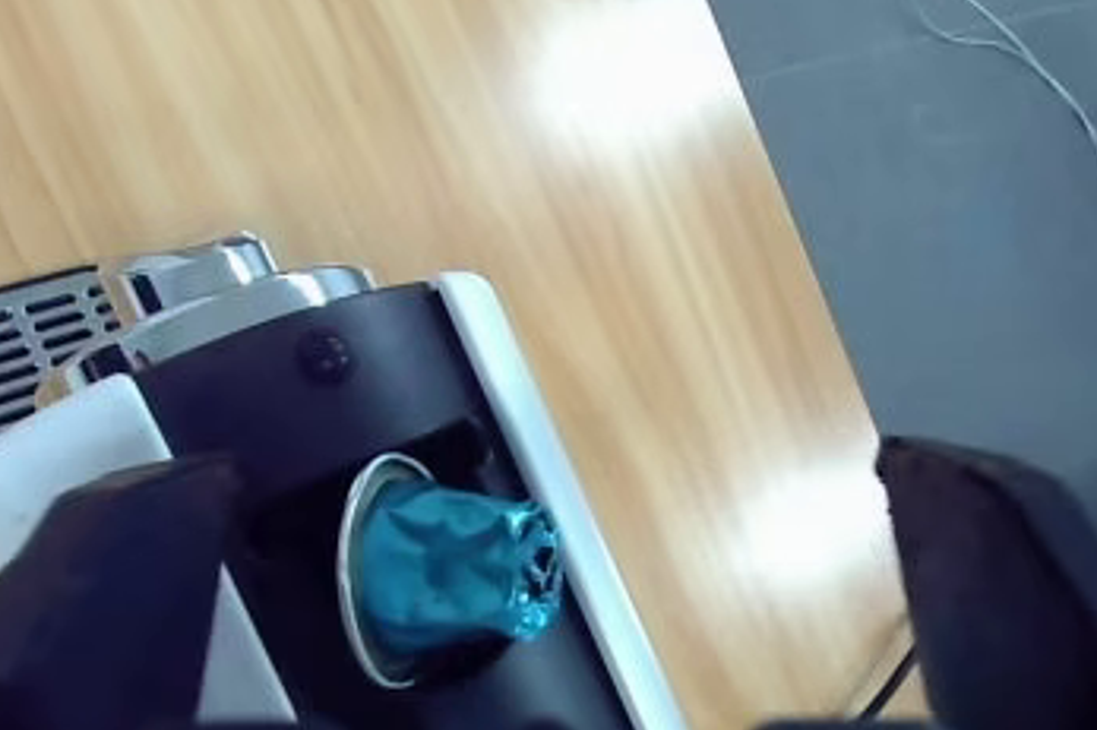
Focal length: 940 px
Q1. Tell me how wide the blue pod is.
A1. 3.4 cm.

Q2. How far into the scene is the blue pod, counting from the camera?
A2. 13.6 cm.

